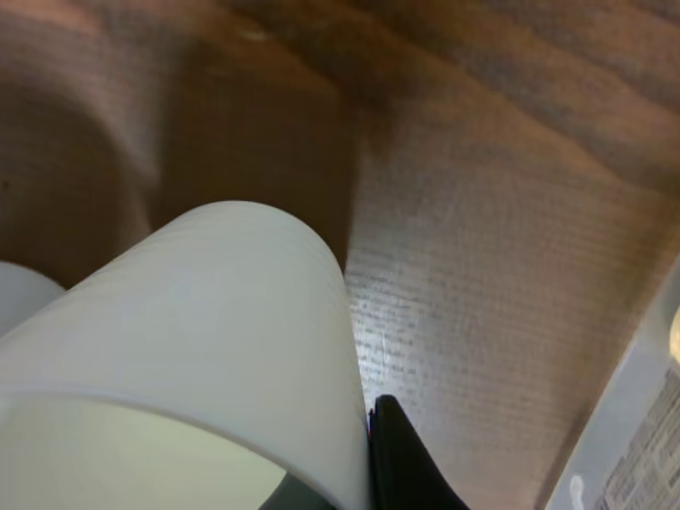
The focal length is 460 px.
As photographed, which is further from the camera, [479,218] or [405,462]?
[479,218]

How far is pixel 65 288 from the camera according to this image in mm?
145

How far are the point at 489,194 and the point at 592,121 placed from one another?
0.103 feet

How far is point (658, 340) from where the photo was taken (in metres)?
0.146

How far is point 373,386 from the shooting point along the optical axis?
160mm

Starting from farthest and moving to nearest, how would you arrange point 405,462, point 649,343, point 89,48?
point 649,343, point 89,48, point 405,462

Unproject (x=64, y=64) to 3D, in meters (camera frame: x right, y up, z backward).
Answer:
(-0.068, 0.047, -0.115)

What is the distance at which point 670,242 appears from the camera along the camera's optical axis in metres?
0.131

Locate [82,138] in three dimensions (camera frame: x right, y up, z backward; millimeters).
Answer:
(-68, 31, -123)

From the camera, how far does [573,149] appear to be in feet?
0.391

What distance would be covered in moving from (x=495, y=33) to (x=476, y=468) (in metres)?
0.154

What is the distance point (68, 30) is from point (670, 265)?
175 millimetres

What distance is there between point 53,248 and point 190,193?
4.8 centimetres

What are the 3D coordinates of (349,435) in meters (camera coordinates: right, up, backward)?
(0.001, -0.026, -0.066)

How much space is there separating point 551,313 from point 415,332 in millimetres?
43

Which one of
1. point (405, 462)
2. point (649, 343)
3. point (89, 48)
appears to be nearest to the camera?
point (405, 462)

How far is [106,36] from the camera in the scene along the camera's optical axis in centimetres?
11.1

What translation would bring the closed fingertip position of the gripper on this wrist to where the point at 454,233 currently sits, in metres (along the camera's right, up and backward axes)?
(0.031, 0.040, -0.037)

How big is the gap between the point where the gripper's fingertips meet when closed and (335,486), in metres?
0.036

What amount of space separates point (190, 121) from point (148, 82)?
0.013 metres

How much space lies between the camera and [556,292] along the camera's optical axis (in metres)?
0.140

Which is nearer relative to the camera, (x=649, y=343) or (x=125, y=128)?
(x=125, y=128)

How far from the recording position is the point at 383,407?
84 mm

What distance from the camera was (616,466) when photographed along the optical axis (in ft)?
0.565

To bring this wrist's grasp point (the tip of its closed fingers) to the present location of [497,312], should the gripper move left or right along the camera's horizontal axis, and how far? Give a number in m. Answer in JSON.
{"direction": "right", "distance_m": 0.048}

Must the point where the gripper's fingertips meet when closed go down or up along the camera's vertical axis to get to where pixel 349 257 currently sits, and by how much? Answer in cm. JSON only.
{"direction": "up", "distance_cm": 3.3}

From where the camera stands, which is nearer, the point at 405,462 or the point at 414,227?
the point at 405,462
